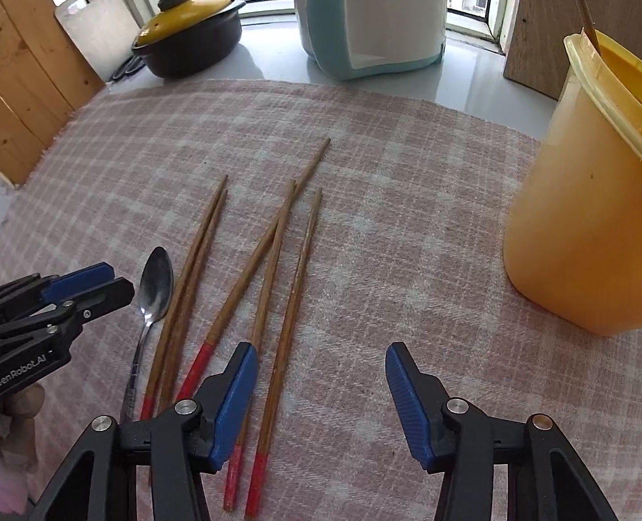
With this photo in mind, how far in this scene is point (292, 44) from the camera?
326 millimetres

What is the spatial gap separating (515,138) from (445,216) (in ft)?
0.40

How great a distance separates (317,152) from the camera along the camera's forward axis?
0.22 metres

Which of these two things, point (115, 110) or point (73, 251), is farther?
point (115, 110)

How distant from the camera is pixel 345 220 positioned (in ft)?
0.64

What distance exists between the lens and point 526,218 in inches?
5.32

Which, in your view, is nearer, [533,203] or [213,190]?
[533,203]

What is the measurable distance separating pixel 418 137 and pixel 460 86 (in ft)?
0.37

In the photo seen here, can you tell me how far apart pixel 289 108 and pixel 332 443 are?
269 mm

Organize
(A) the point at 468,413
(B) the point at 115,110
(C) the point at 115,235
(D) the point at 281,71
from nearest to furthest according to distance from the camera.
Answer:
(A) the point at 468,413 < (C) the point at 115,235 < (D) the point at 281,71 < (B) the point at 115,110

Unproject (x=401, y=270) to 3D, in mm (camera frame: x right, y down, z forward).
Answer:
(48, 6, 177)

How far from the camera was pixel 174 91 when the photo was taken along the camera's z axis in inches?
12.23

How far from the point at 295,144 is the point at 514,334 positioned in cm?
21.0

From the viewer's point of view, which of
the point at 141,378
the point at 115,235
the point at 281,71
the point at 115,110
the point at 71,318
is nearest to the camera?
the point at 71,318

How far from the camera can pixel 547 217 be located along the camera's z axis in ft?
0.36

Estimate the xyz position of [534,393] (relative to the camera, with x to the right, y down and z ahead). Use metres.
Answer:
(0.128, 0.078, 0.132)

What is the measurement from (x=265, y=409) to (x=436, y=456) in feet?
0.37

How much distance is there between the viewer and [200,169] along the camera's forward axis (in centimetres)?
23.5

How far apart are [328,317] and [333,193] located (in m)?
0.09

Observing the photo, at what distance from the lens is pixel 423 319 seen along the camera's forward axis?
0.16 meters

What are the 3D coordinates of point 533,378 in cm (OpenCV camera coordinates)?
(12.7, 7.0, 13.6)

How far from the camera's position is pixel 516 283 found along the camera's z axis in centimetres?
15.6

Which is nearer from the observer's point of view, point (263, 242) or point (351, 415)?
point (351, 415)
